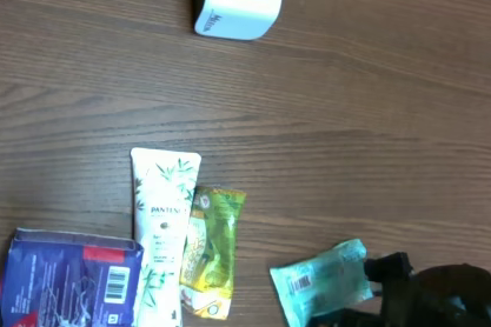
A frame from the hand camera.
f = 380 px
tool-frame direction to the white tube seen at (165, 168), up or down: down
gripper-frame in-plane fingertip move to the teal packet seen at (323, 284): 0.16 m right, then 0.26 m down
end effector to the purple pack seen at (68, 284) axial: 0.19 m
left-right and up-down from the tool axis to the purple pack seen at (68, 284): 0.11 m left, then 0.16 m down
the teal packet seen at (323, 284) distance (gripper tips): 0.43 m
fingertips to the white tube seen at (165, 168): 0.32 m
